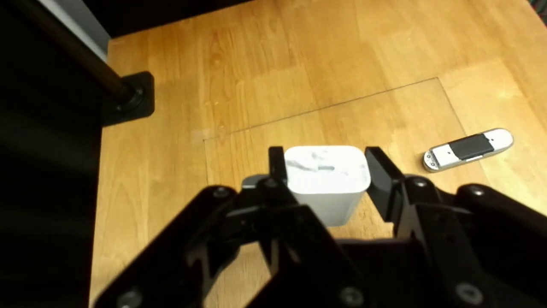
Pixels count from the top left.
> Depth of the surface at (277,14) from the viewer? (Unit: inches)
Roughly 19.2 inches from the viewpoint.
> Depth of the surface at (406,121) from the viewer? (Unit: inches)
Roughly 14.8 inches from the viewpoint.
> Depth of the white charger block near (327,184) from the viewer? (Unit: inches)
Roughly 6.2 inches from the viewpoint.
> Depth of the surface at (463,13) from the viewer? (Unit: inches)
Roughly 16.6 inches from the viewpoint.
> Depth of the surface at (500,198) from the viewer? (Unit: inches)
Roughly 4.5 inches from the viewpoint.
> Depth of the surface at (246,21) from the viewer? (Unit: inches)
Roughly 19.4 inches from the viewpoint.
